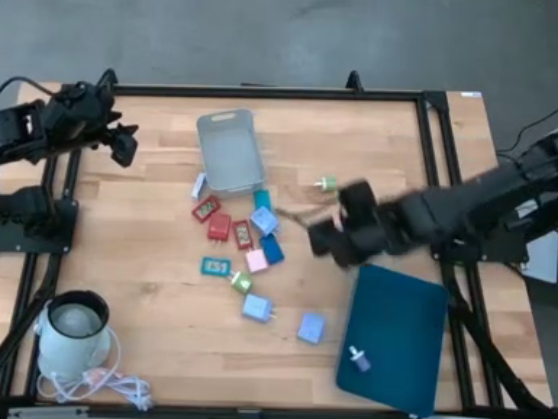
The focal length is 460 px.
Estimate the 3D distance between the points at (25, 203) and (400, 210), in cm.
69.4
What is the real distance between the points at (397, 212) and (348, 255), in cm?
9.7
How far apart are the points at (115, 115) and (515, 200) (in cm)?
74.4
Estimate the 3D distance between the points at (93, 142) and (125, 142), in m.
0.061
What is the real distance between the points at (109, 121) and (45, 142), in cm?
21.2
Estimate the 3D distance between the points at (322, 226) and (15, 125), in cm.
51.4
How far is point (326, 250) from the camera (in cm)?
78.9
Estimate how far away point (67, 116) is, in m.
0.691
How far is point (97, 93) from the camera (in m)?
0.781
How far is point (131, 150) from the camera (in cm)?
79.8
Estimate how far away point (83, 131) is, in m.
0.775
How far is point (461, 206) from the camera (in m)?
0.653
